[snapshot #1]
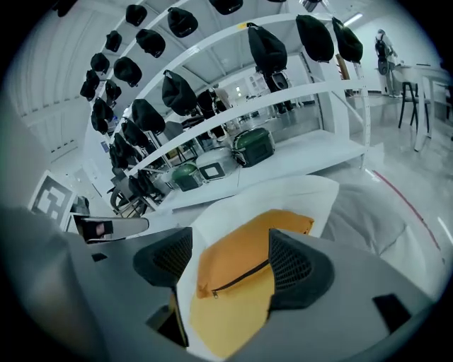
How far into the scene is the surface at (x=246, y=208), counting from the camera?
About 50.8 cm
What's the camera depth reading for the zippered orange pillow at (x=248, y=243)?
About 25.9 cm
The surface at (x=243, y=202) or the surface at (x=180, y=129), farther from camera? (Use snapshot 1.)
The surface at (x=180, y=129)
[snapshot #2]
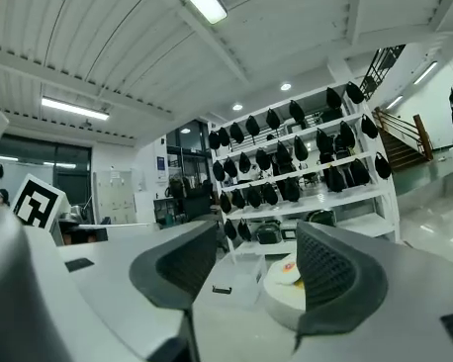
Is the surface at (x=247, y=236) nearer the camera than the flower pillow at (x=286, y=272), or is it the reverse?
The flower pillow at (x=286, y=272)
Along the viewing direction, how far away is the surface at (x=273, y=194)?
About 158.1 cm
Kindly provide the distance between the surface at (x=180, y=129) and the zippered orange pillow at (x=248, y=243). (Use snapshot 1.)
About 198.7 cm
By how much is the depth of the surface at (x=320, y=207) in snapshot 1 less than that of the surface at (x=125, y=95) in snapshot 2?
198.9 cm
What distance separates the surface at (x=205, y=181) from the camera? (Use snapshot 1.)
About 101.0 cm
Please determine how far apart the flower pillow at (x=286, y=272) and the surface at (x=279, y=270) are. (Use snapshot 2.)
About 8.3 cm
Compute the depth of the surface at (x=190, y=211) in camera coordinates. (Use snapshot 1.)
About 102.7 cm
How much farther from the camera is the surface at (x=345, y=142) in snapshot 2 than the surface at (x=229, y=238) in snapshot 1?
84.9 cm
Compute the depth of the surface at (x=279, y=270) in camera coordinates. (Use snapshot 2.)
About 113.8 cm
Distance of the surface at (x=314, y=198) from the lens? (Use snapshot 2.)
About 171.0 cm
